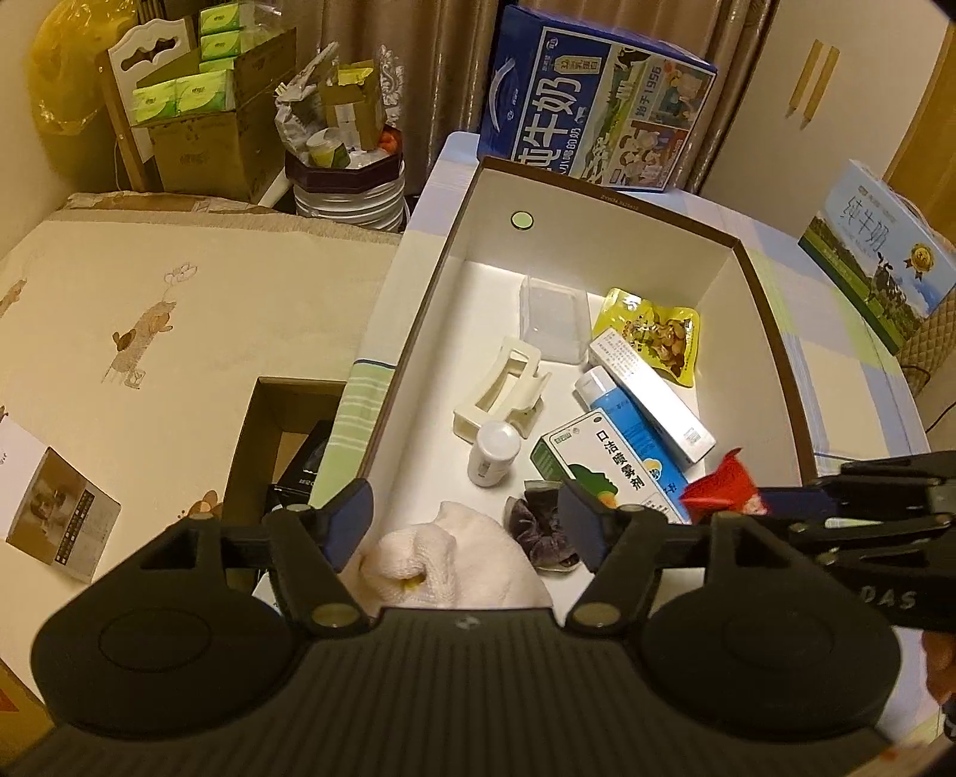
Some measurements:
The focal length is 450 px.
**Going straight to the yellow snack packet near (x=658, y=333) from the small white bottle near (x=496, y=446), does the wrist move toward the image's left or right side?**
right

**A vertical line sweeps across the photo from right to left. Which does it reach last, the yellow snack packet near (x=658, y=333) or the small white bottle near (x=496, y=446)?**
the small white bottle

